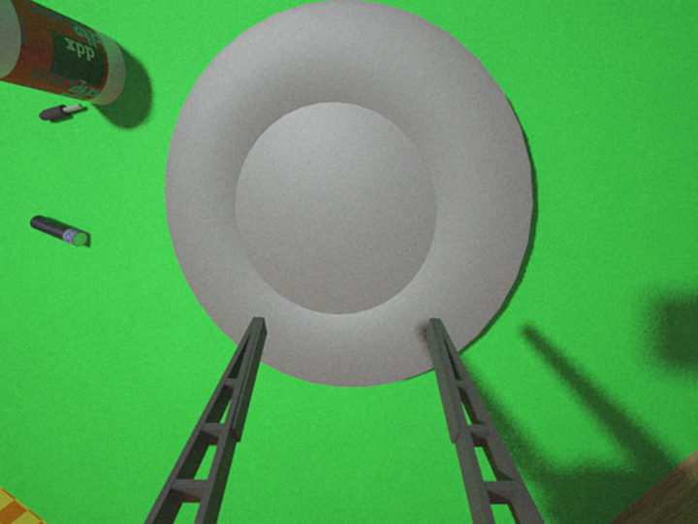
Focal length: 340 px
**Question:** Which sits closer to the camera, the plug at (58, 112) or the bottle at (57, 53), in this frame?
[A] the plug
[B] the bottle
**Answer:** [B]

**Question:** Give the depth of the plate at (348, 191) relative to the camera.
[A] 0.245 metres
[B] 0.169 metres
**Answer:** [A]

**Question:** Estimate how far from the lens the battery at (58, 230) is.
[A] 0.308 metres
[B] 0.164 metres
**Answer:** [A]

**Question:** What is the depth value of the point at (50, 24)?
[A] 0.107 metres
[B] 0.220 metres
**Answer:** [B]

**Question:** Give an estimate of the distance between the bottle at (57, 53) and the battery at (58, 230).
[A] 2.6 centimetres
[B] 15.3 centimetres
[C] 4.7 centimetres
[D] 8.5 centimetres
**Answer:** [B]

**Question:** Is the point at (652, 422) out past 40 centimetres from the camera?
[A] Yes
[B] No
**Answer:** [B]

